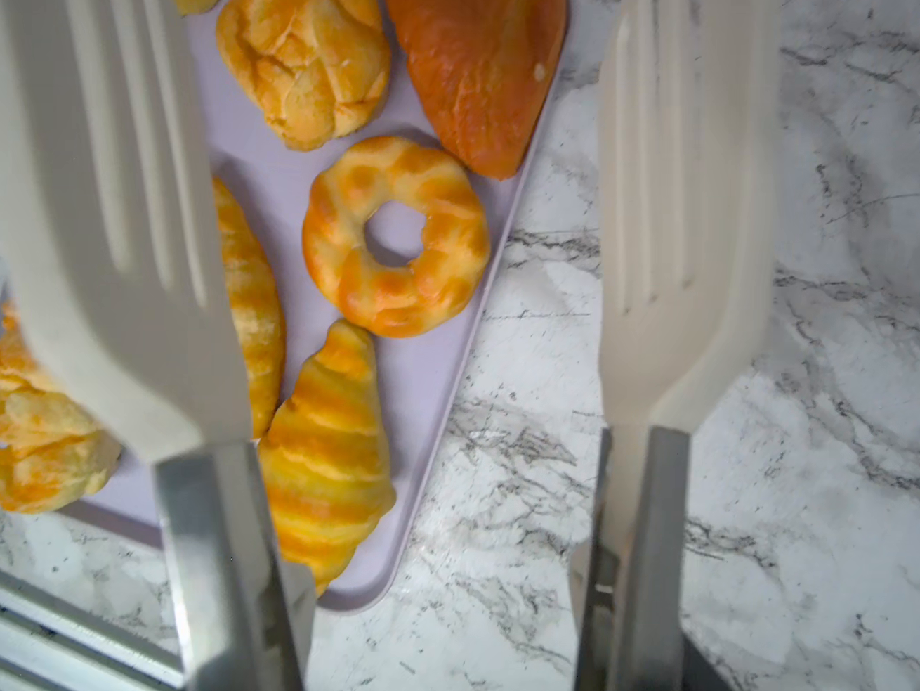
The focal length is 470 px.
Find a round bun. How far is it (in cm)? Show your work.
Position in the image: (398, 302)
Endpoints: (312, 277), (475, 195)
Apparent span = √((475 − 312)² + (277 − 195)²) = 182 px
Physical span ≈ 9.9 cm
Depth = focal length × physical span / apparent span = 470 × 9.9 / 182 = 25.6 cm
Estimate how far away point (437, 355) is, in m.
0.28
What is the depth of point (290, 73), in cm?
23.8
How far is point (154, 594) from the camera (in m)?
0.30
